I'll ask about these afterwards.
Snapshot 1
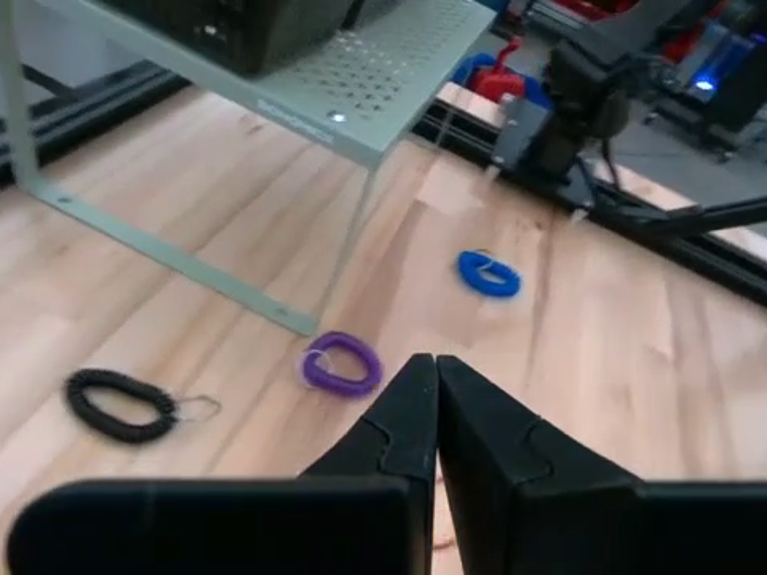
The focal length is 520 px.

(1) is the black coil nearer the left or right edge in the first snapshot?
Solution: left
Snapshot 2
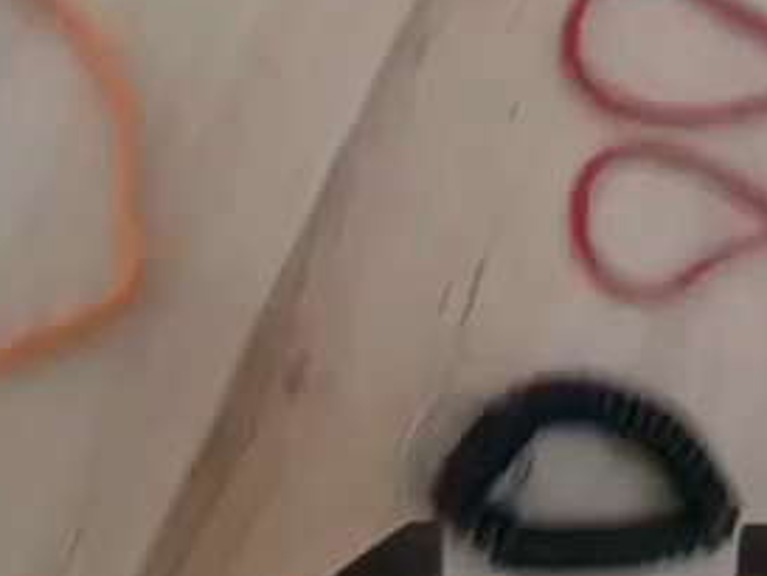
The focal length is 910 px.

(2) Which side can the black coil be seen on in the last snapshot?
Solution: right
